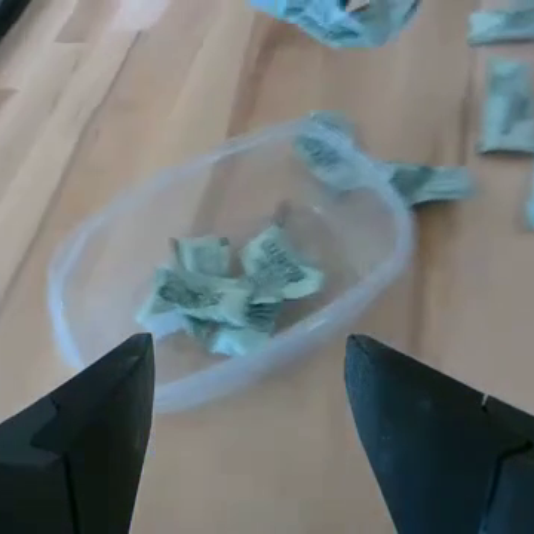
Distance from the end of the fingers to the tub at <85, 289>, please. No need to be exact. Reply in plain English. The gap from the gripper tips to the tub at <85, 289> is around 16 cm.
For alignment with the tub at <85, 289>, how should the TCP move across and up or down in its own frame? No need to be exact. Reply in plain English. The alignment correction needed for the tub at <85, 289> in the gripper frame is 8 cm to the left and 4 cm down.
